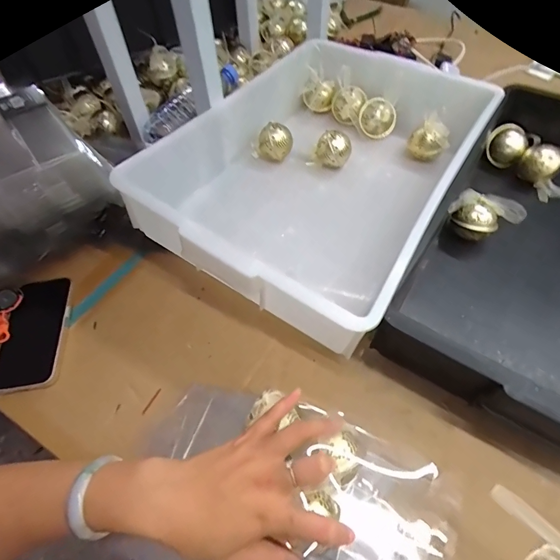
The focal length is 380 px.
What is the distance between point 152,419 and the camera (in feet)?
1.324

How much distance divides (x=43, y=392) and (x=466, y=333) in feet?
1.600

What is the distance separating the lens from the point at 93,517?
0.904ft

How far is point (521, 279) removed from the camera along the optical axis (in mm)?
512

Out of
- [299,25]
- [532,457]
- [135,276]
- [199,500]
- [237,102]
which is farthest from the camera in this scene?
[299,25]

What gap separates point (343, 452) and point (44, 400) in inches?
12.86

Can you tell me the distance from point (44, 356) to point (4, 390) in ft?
0.168

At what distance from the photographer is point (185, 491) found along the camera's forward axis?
280 mm

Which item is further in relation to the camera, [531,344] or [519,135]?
[519,135]

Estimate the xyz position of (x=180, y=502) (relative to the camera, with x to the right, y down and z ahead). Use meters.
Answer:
(-0.072, 0.161, 0.275)

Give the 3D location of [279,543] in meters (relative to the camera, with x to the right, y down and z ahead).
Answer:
(-0.001, 0.214, 0.308)

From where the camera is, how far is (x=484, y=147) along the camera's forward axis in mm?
614

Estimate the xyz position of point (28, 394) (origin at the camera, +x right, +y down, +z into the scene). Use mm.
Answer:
(-280, 128, 421)

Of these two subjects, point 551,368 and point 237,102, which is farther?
point 237,102

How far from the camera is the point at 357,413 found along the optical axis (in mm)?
402

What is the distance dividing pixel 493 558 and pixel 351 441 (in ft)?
0.508

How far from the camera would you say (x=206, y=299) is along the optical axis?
49.7 centimetres

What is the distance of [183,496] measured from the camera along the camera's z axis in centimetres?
27.8

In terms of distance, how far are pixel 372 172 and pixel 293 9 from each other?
0.544 m

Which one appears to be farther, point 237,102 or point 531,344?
point 237,102

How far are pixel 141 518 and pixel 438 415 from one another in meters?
0.301

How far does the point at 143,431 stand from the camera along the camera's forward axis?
39.5 cm

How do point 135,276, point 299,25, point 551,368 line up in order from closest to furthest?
point 551,368
point 135,276
point 299,25
